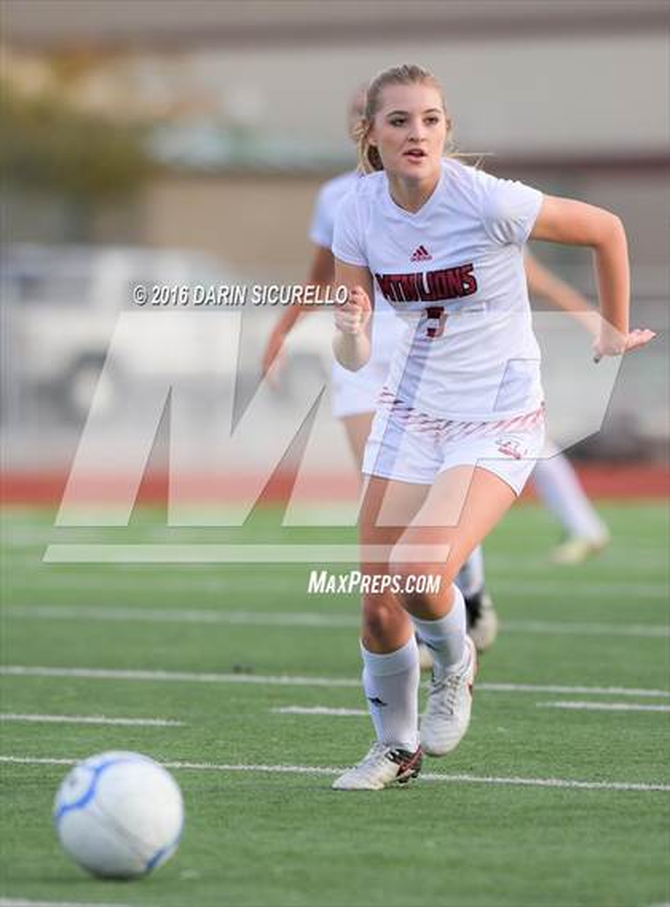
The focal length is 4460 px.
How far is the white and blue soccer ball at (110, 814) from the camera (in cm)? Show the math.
Endpoints: (53, 814), (184, 814)
Physical size ~ 30.7 cm
Size in the image = 184 - 53 = 131 px
Distance = focal length * physical size / size in the image = 4460 * 30.7 / 131 = 1045.2 cm
